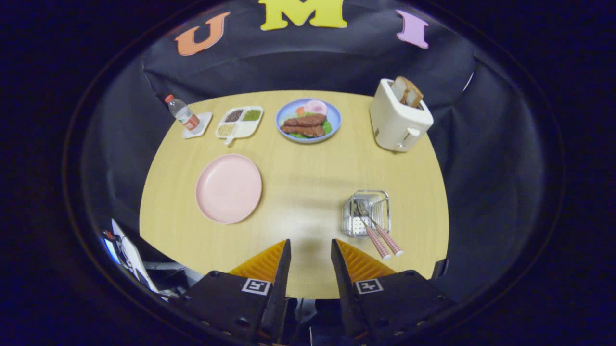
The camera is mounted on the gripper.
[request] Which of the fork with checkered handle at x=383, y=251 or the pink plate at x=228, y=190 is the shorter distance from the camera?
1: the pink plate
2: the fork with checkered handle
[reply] 2: the fork with checkered handle
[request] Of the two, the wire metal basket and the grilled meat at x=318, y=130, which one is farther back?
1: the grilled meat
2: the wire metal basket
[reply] 1: the grilled meat
